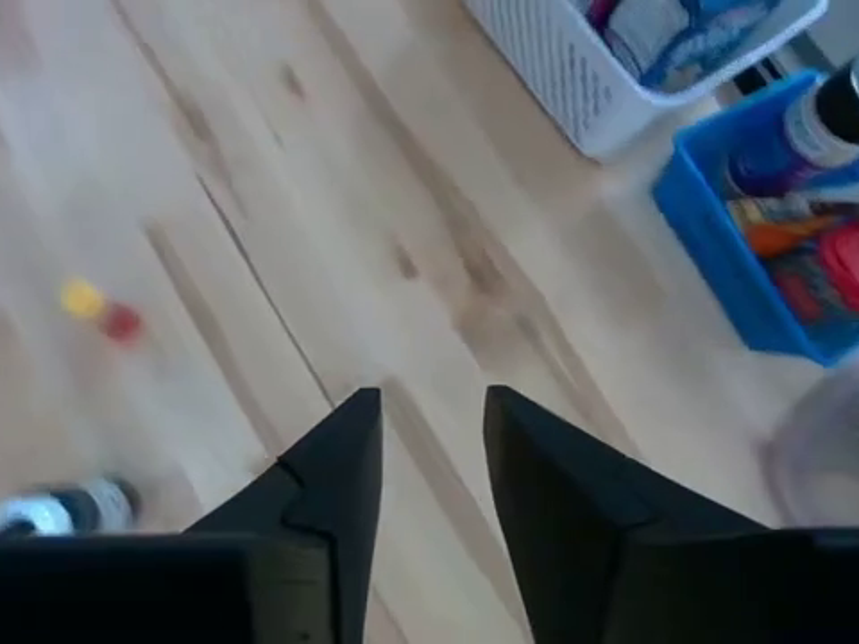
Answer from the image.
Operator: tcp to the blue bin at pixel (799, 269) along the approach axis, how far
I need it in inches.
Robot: 8.3
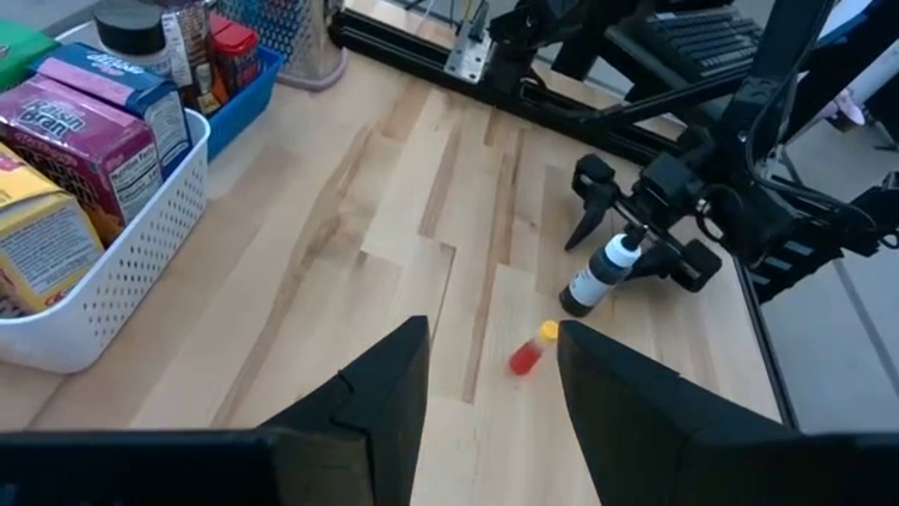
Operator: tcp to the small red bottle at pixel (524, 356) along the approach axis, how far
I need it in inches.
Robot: 9.2
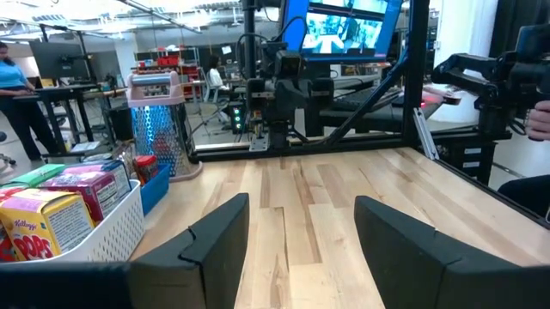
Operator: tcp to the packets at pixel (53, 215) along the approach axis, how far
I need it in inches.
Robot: 5.6
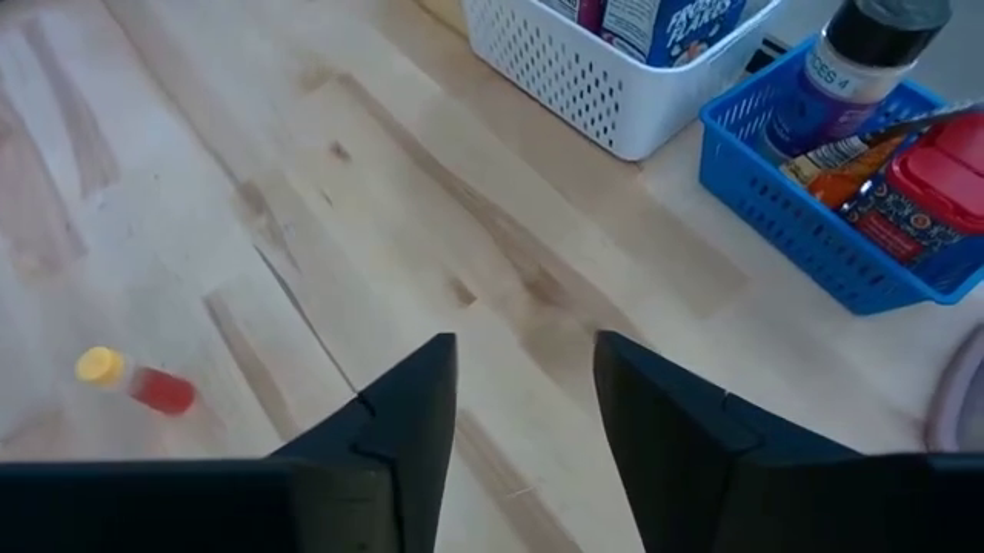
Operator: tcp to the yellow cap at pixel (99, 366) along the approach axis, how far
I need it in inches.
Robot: 3.8
